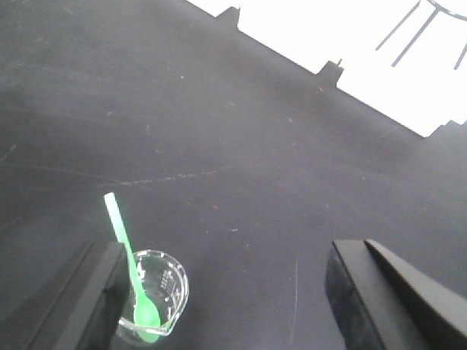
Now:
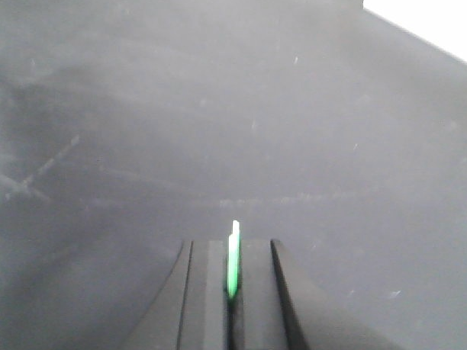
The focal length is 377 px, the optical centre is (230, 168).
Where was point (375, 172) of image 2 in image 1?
[232, 156]
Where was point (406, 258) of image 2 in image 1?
[245, 210]
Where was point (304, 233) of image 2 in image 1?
[179, 199]
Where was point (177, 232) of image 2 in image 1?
[91, 205]
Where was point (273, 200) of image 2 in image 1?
[159, 179]
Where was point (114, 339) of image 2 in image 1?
[50, 270]
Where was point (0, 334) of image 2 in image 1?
out of view
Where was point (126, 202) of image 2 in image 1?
[54, 188]
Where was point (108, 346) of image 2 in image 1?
[47, 274]
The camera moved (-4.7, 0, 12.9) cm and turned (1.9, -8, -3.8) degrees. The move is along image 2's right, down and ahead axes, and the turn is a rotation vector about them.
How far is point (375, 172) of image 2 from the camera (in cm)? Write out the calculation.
In image 1: (232, 156)
Lens distortion: small
With the camera's turn undone = (232, 156) rotated by (-1.9, 8, 3.8) degrees = (285, 170)
Parallax in x = 285 − 375 = -90 px
Pixels from centre = 285 − 230 = 55 px
Depth = (focal length × move right − pixels from centre × move ahead) ÷ parallax = (377 × (-4.7) − 55 × 12.9) ÷ (-90) = (-1771.9 − 709.5) ÷ (-90) = -2481.4 ÷ (-90) = 27.6 cm
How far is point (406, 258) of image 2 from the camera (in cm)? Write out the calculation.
In image 1: (245, 210)
Lens distortion: small
With the camera's turn undone = (245, 210) rotated by (-1.9, 8, 3.8) degrees = (295, 226)
Parallax in x = 295 − 406 = -111 px
Pixels from centre = 295 − 230 = 65 px
Depth = (focal length × move right − pixels from centre × move ahead) ÷ parallax = (377 × (-4.7) − 65 × 12.9) ÷ (-111) = (-1771.9 − 838.5) ÷ (-111) = -2610.4 ÷ (-111) = 23.5 cm
